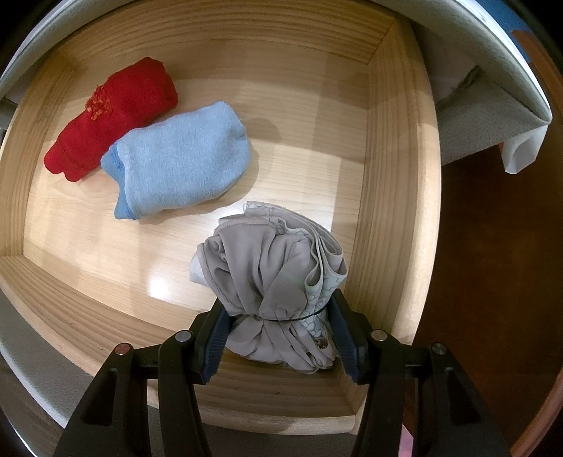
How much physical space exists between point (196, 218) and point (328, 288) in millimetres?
101

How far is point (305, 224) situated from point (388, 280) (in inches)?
1.94

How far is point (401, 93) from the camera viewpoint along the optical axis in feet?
0.308

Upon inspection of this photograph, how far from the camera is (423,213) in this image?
78 mm

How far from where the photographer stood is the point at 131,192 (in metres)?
0.100

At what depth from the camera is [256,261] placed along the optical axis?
90 mm

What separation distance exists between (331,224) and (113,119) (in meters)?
0.178

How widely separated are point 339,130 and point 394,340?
149 mm

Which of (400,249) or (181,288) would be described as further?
(181,288)

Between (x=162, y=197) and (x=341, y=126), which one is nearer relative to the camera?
(x=162, y=197)

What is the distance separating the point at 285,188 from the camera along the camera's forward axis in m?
0.148

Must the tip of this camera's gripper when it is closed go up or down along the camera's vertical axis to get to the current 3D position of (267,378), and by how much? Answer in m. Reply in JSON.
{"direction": "down", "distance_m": 0.048}

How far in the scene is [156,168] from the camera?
3.87 inches

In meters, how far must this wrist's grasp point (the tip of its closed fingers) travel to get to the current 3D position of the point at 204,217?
0.076

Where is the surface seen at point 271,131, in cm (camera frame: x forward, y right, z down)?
(14.7, -0.7, -8.0)

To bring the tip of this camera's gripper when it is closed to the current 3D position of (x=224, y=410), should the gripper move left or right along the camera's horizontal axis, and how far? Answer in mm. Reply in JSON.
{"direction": "left", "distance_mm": 29}

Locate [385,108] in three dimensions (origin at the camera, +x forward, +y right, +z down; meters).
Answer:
(0.117, 0.072, -0.090)

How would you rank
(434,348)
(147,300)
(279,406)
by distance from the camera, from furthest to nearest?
1. (147,300)
2. (279,406)
3. (434,348)

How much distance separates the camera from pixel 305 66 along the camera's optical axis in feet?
0.485

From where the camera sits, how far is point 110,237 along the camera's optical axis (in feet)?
0.453

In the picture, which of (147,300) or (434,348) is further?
(147,300)

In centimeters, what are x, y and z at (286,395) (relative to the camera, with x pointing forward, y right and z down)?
(9.7, 0.3, 8.7)

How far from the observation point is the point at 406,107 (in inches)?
3.52

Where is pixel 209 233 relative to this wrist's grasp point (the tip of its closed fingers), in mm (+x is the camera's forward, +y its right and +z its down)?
(16, -51, -40)

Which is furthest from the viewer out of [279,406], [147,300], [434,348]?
[147,300]

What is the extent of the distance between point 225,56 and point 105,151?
134 millimetres

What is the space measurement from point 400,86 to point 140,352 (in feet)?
0.631
